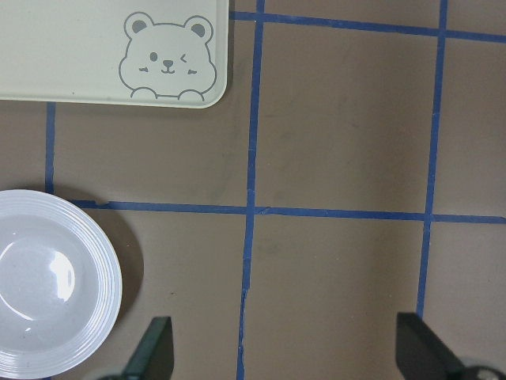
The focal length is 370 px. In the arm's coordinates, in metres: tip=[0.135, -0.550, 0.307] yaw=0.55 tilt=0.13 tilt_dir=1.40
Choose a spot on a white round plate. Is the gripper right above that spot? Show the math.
White round plate: at (60, 273)
Where the gripper would land: (243, 233)
Error right in the picture ≈ -0.224 m
Error up in the picture ≈ -0.041 m
Picture right, in the arm's axes = (cos(yaw), sin(yaw)) = (cos(0.55), sin(0.55)) = (0.853, 0.523)
Picture up, in the arm's axes = (-sin(yaw), cos(yaw)) = (-0.523, 0.853)
Move = error right * picture right + error up * picture up = -0.224 * (0.853, 0.523) + (-0.041) * (-0.523, 0.853) = (-0.170, -0.152) m
New position = tip + move = (0.135, -0.550) + (-0.170, -0.152) = (-0.035, -0.702) m
Length of the move = sqrt((-0.170)^2 + (-0.152)^2) = 0.228 m
Lined up (within 0.02 m)? 0.228 >= 0.02, so no
